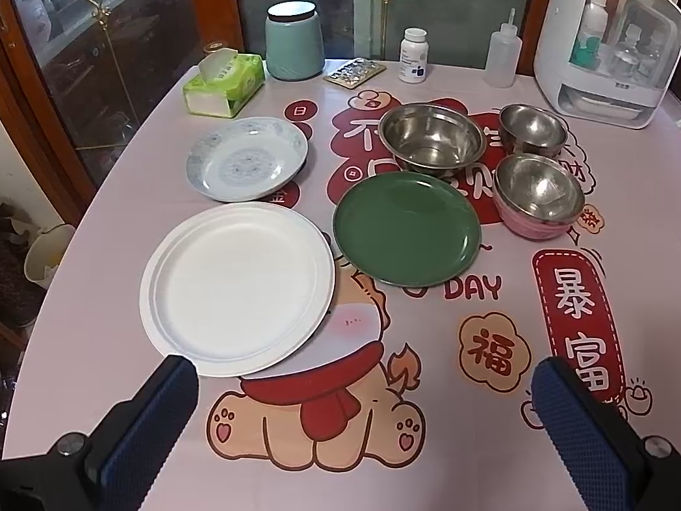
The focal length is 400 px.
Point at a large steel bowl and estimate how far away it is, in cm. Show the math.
Location: (431, 139)
Edges: (378, 128), (484, 151)
Size in the image = √((484 - 378)² + (151 - 128)²) = 108 px
Actual size ≈ 15.1 cm
Distance from the camera = focal length · actual size / size in the image = 400 · 15.1 / 108 = 55.9 cm
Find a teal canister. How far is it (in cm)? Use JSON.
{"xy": [294, 40], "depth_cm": 64.1}
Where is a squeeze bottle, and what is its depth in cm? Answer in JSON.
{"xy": [503, 49], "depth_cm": 64.8}
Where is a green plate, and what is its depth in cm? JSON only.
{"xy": [407, 236], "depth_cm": 47.7}
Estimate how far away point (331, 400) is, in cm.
36.1
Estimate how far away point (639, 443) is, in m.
0.065
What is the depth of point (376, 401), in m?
0.362
